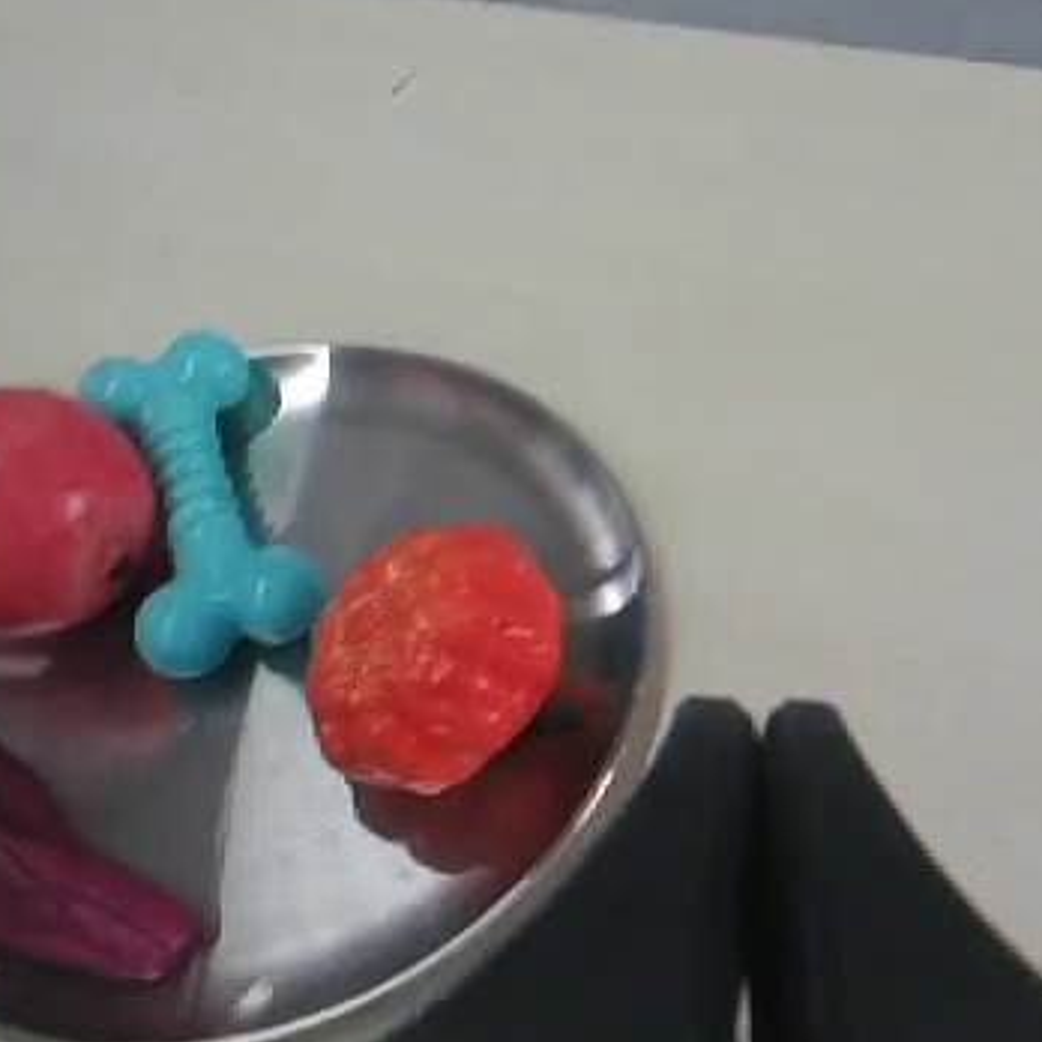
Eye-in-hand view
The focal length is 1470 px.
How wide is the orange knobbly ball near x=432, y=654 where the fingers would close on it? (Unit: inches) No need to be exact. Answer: 3 inches, roughly.
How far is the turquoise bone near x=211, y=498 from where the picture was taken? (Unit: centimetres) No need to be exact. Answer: 50 centimetres, roughly.
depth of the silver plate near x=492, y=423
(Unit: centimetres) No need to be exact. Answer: That's 53 centimetres.
